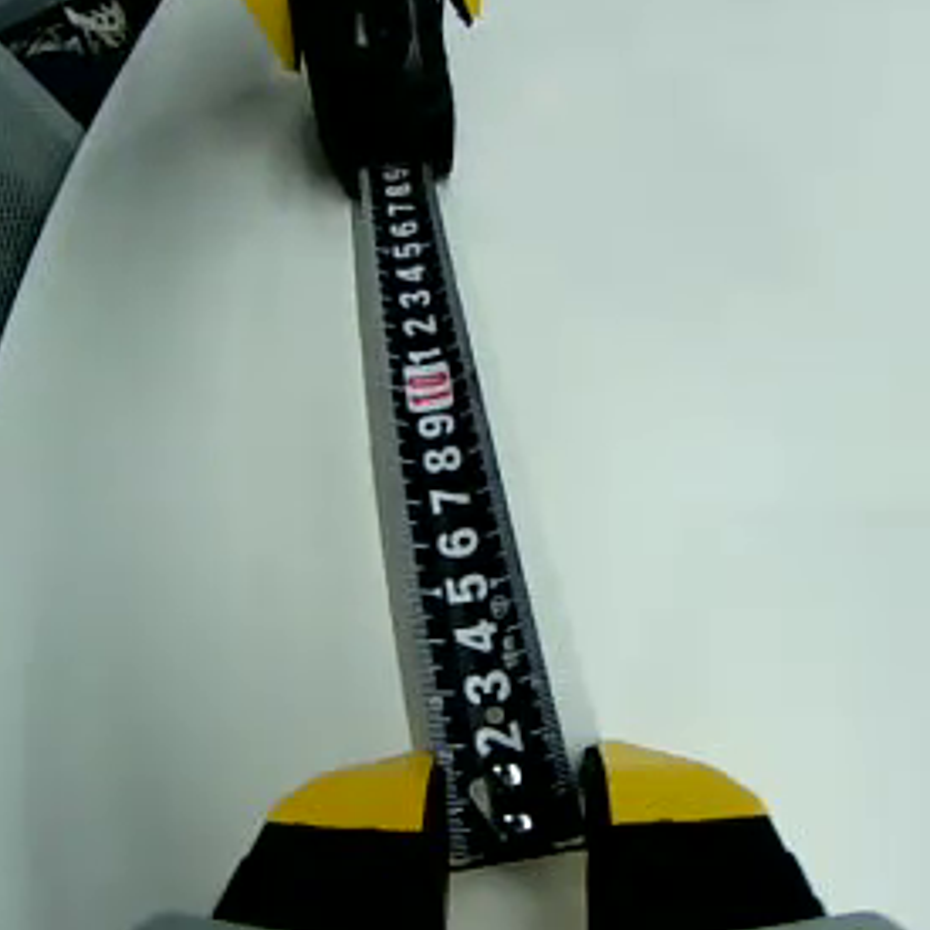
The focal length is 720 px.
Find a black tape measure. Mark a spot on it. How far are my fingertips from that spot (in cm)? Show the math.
Where the fingertips would meet: at (539, 744), depth ~ 12.5 cm
Black tape measure: at (461, 610), depth ~ 13.0 cm
Ahead = object depth - fingertip depth = 13.0 - 12.5 = 0.5 cm
Right of the fingertips ~ -1.5 cm
Down from the fingertips ~ -2.6 cm
Total distance = sqrt(ahead**2 + right**2 + down**2) = sqrt(0.5**2 + (-1.5)**2 + (-2.6)**2) = 3.0 cm
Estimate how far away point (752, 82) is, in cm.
26.6
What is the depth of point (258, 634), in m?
0.143
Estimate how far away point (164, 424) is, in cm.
17.6
